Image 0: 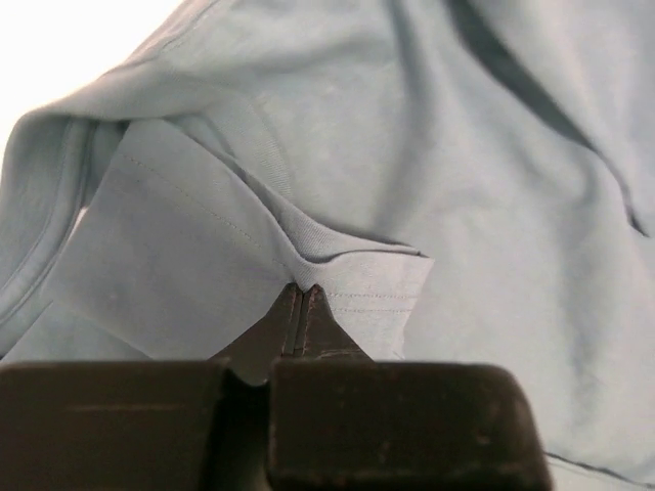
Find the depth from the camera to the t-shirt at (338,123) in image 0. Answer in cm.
18.6 centimeters.
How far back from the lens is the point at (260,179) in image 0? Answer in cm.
Depth: 18.2 centimeters.
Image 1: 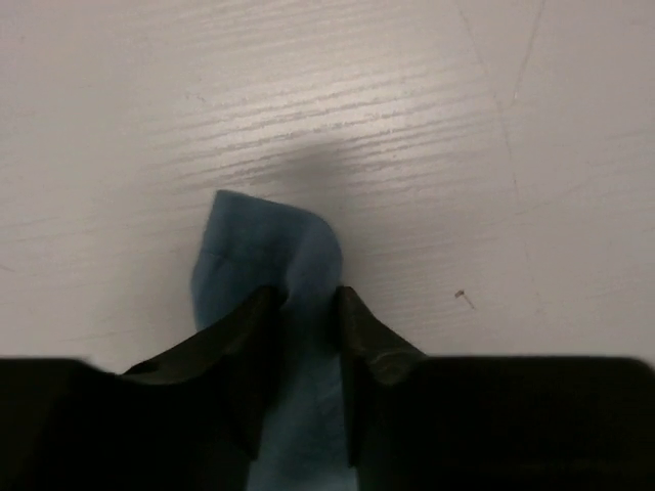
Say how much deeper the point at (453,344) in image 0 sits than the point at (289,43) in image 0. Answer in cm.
I'd say 8.1 centimeters.
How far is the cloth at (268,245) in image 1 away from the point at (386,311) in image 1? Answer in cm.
About 5.2 centimeters.
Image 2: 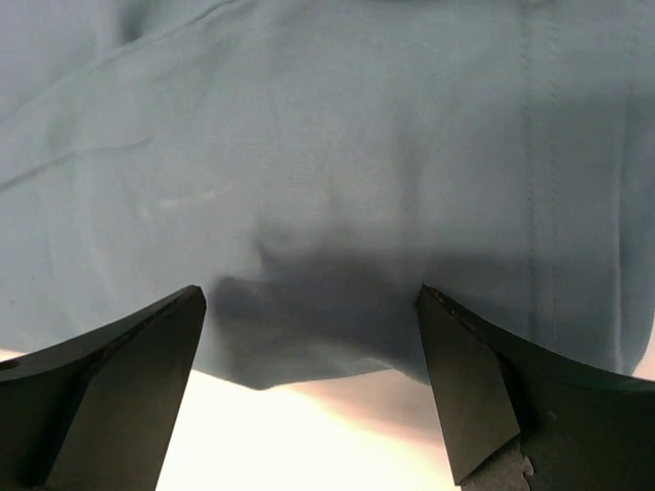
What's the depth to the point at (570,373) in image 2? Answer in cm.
Looks like 7.2 centimeters.
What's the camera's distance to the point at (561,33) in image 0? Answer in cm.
Approximately 19.3 centimeters.
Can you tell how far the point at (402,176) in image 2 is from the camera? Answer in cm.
Looks like 13.5 centimeters.
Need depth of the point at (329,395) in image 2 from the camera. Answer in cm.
It's 18.3 centimeters away.
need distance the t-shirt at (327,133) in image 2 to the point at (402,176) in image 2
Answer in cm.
~3.1 centimeters
